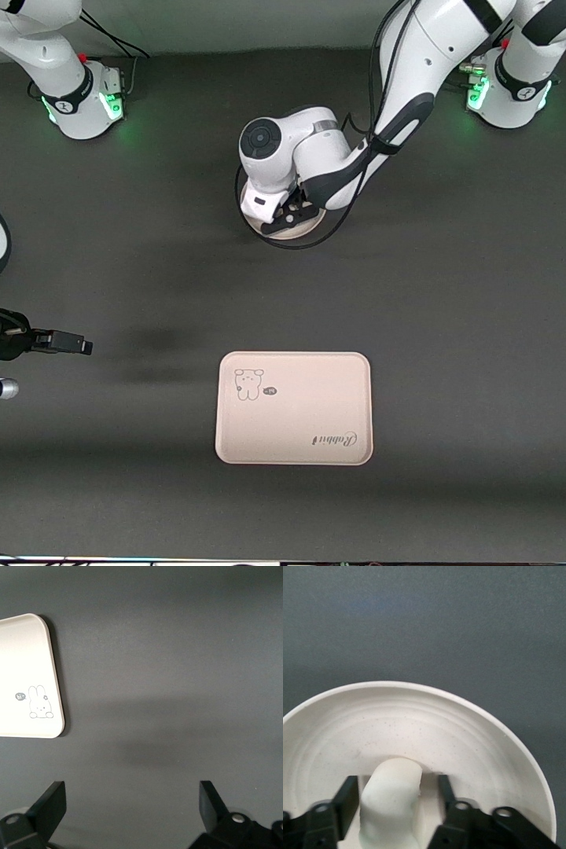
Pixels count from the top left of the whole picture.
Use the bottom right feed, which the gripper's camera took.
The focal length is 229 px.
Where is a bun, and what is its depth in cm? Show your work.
Pixel: (390, 801)
Edge pixels: (361, 802), (416, 804)
Span in the image = √((416 − 361)² + (804 − 802)²) = 55 px
Physical span ≈ 3.2 cm
Depth = focal length × physical span ÷ span in the image = 229 × 3.2 ÷ 55 = 13.3 cm
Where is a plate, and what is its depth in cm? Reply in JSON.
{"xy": [399, 720], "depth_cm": 15.2}
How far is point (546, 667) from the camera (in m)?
0.138
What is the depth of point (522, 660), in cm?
13.9
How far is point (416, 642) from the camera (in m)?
0.144
